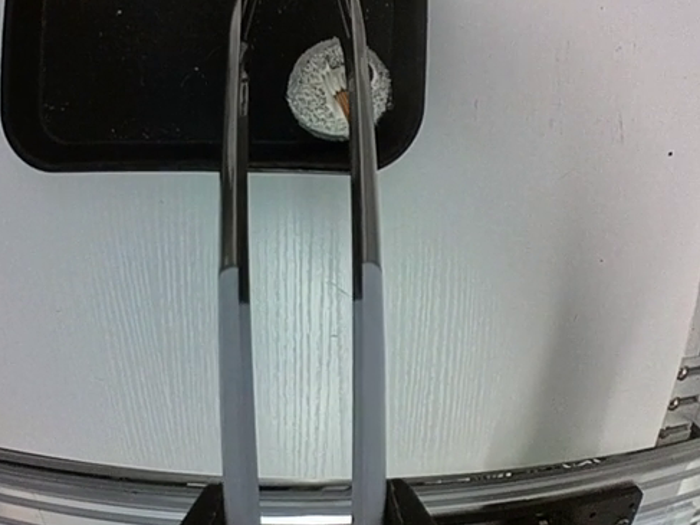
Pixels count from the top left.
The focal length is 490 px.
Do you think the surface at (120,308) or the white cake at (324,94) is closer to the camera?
the white cake at (324,94)

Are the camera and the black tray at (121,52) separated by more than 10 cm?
yes

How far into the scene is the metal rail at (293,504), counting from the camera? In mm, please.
325 mm

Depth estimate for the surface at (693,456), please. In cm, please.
34.5 cm

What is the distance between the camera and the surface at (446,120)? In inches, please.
10.7 in

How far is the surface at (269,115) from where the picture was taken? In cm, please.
26.3 cm

